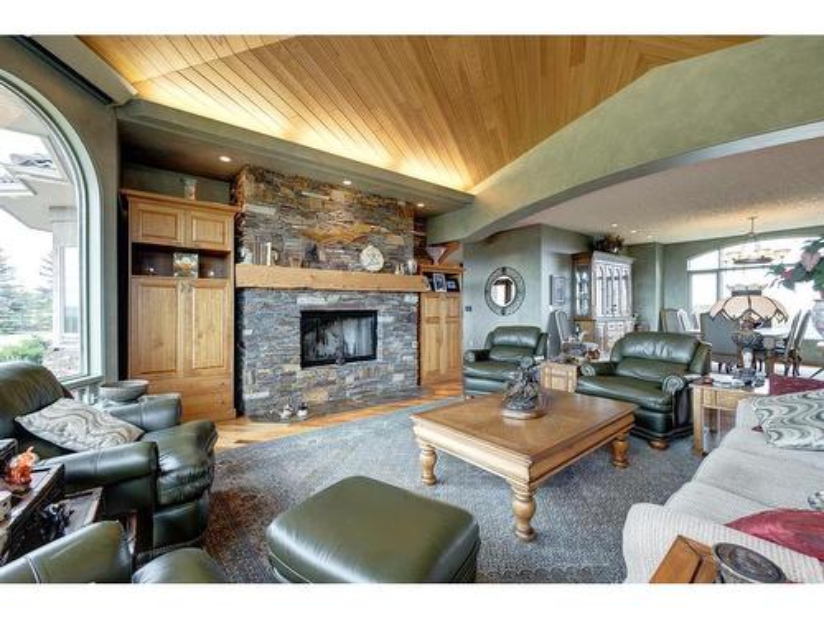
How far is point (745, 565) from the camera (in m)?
0.70
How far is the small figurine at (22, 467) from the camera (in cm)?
127.6
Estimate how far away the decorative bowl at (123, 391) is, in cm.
247.3
